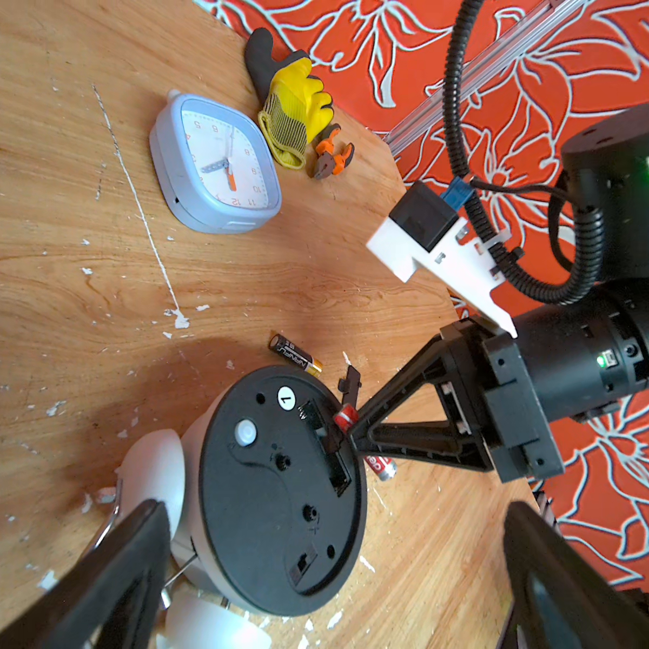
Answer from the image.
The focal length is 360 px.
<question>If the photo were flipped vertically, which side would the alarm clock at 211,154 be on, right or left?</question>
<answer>left</answer>
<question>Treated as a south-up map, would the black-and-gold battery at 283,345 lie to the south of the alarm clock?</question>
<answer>no</answer>
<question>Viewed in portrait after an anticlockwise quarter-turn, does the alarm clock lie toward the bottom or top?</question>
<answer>bottom</answer>
